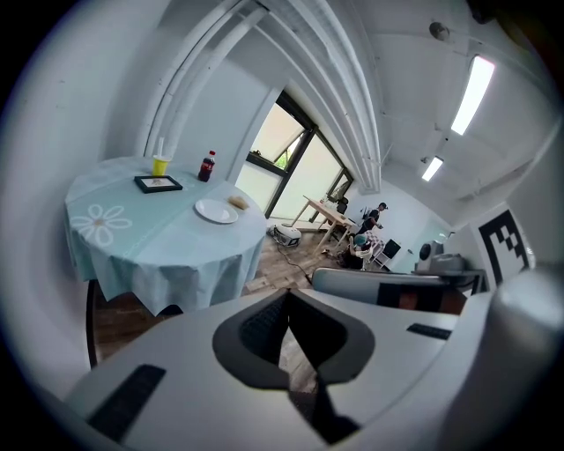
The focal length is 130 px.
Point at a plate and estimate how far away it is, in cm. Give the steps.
Position in the image: (216, 210)
Edges: (195, 206), (238, 217)
Size in the image = √((238 − 195)² + (217 − 206)²) = 44 px
Real size ≈ 15.1 cm
Depth = focal length × real size ÷ size in the image = 130 × 15.1 ÷ 44 = 44.6 cm
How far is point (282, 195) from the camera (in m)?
2.258
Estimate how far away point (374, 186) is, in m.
3.593
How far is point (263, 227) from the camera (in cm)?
53.1
